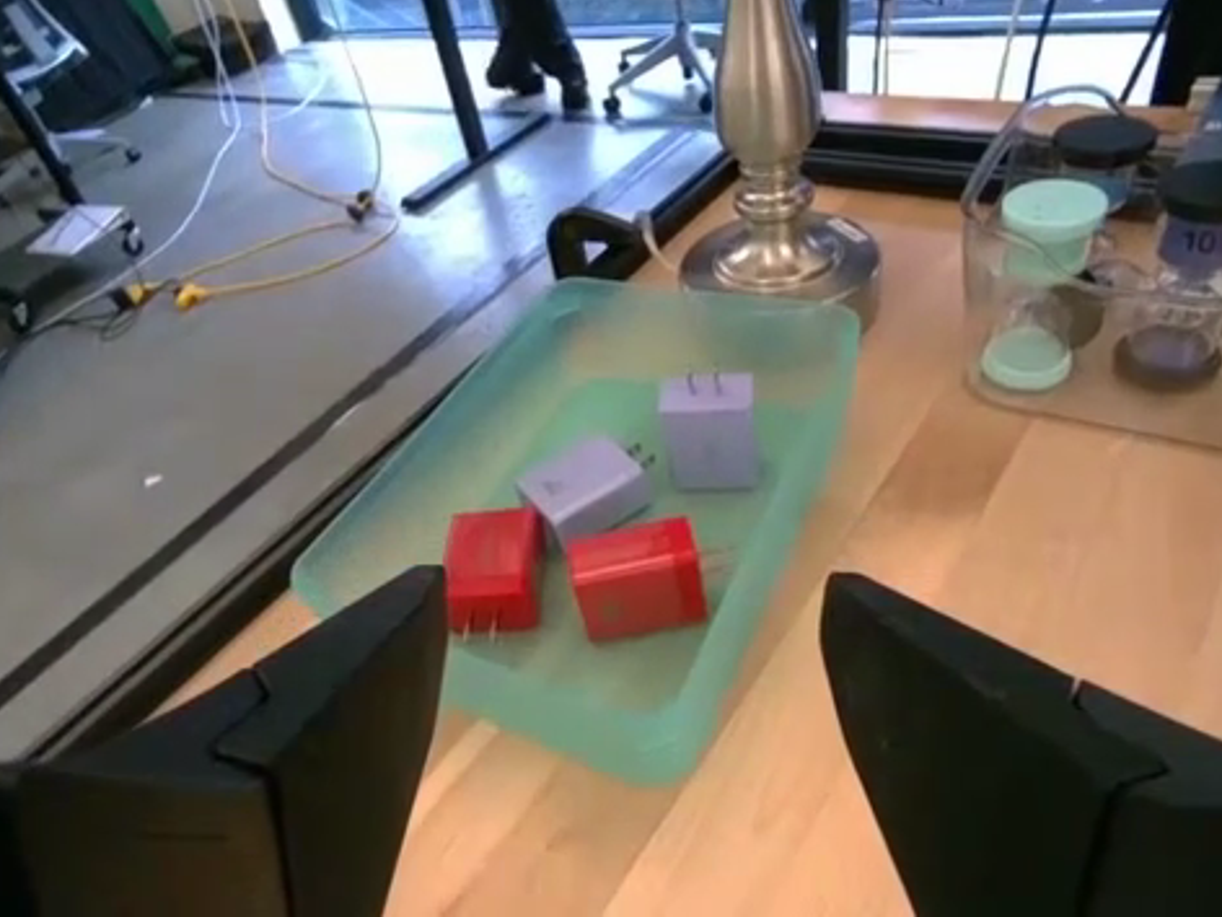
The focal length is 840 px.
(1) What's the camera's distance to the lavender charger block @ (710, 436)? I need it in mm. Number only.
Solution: 416
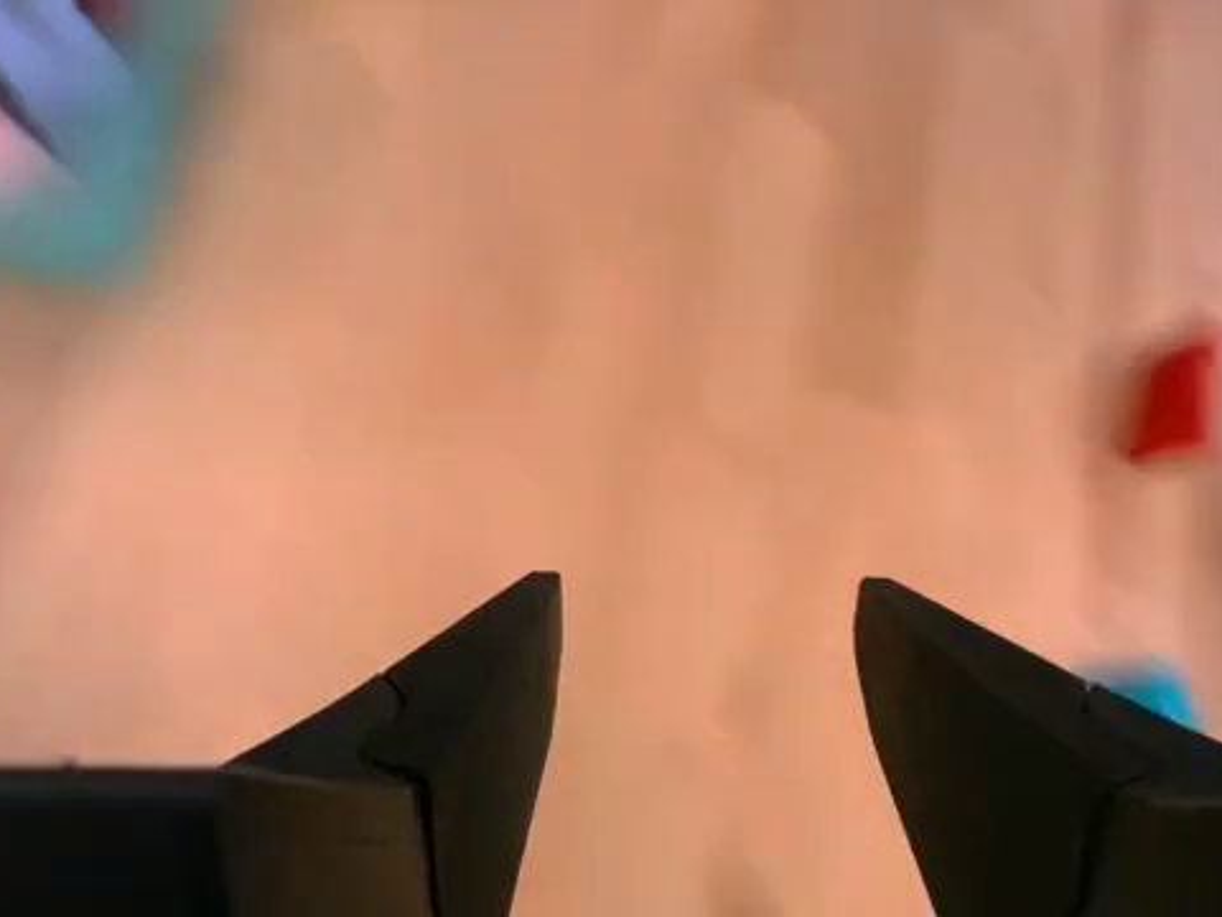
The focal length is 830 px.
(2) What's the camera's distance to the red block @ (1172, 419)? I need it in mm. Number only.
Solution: 354
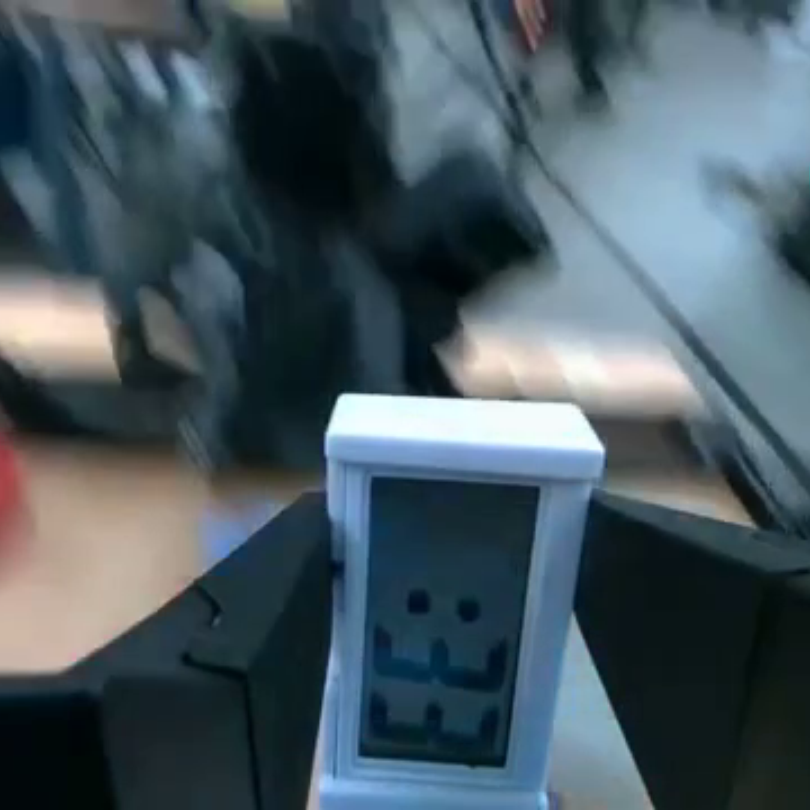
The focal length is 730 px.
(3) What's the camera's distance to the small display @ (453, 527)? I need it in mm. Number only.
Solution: 95
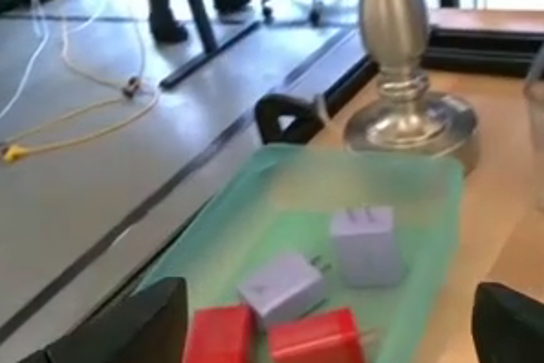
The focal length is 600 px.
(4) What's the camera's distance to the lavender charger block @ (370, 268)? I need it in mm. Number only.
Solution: 442
